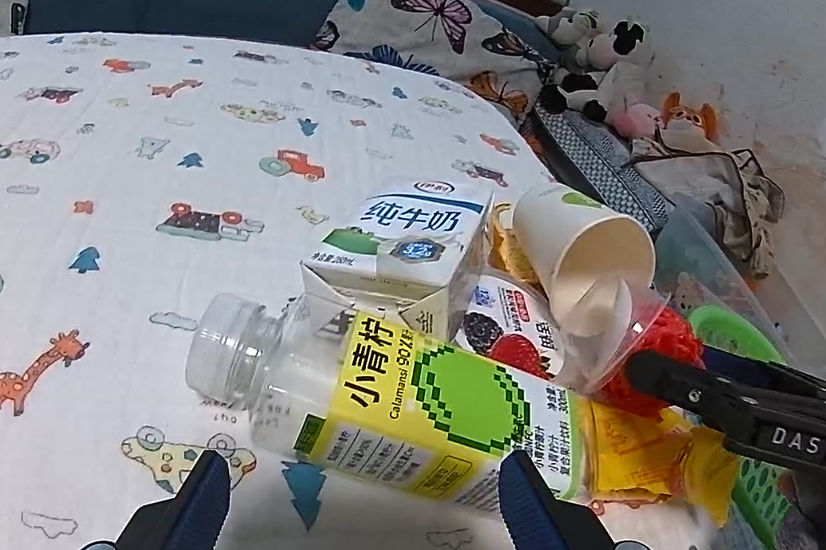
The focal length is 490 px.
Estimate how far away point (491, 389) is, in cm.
18.2
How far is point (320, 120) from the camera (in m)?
0.377
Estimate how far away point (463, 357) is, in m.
0.189
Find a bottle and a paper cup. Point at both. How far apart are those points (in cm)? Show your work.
Bottle: pixel (346, 389), depth ≈ 16.3 cm
Paper cup: pixel (577, 242), depth ≈ 22.8 cm
Offset in the image plane ≈ 13.1 cm
Depth offset = 22.8 - 16.3 = 6.5 cm
Distance = sqrt(offset in the image plane^2 + depth offset^2) = sqrt(13.1^2 + 6.5^2) = 14.6 cm
